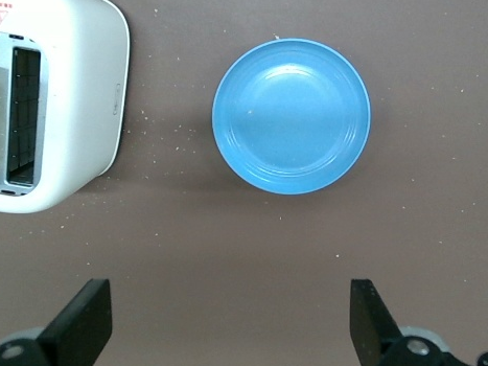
### Measured against the toaster, does the blue plate at [292, 104] sit left or right in the frame?
Right.

### Would you say the blue plate at [292, 104] is wider than 0.08 m?
Yes.

### Relative to the photo, should the toaster be pushed down or up so it arrives at the blue plate at [292, 104]?
Down.

### Against the blue plate at [292, 104] as a reference, what is the depth of the toaster relative to the camera? Answer farther or closer.
Closer.

